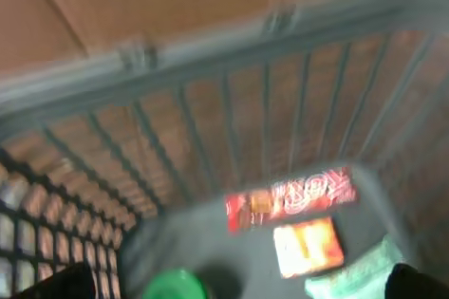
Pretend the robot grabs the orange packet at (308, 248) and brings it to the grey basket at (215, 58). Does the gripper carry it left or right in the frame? left
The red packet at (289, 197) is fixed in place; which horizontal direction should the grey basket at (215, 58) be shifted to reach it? right
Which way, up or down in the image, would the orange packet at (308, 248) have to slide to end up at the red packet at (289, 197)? up
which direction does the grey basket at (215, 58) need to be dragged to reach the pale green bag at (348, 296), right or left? right
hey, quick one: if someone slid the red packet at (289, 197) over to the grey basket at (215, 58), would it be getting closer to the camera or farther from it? closer
